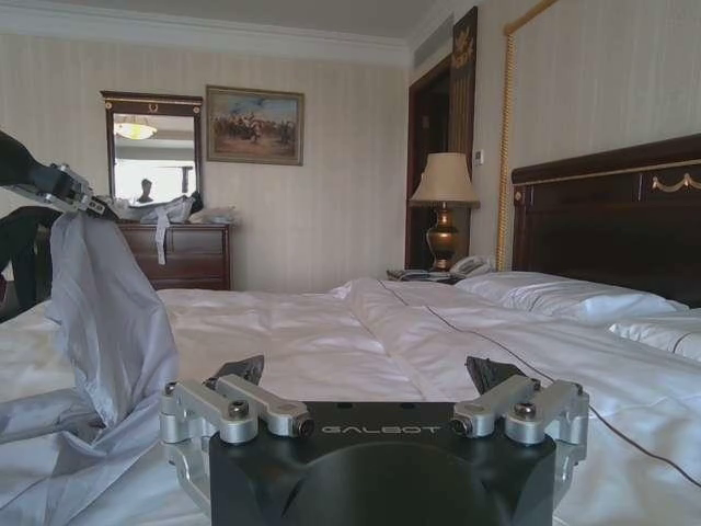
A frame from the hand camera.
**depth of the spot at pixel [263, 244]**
~377.7 cm

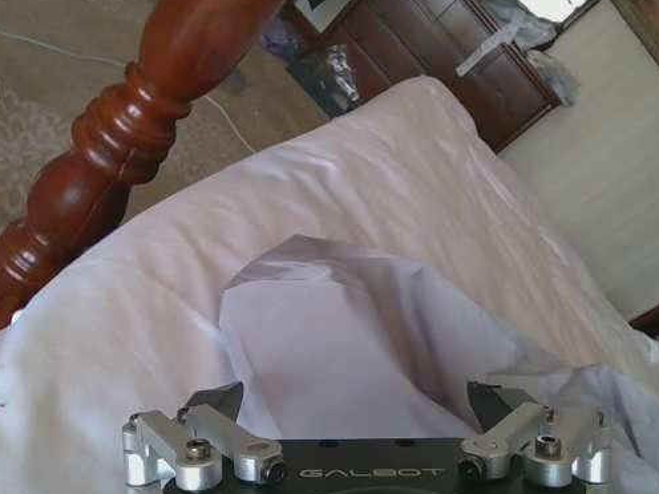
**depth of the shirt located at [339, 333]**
~24.3 cm

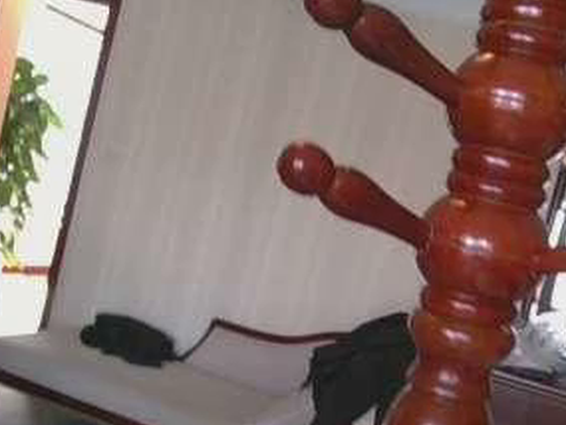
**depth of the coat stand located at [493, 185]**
~48.6 cm

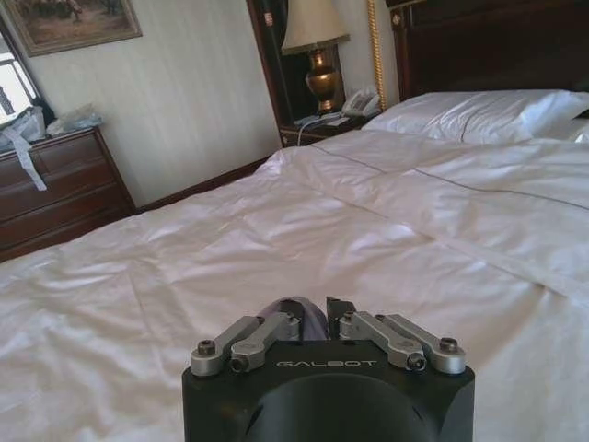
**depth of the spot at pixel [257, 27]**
~326.1 cm

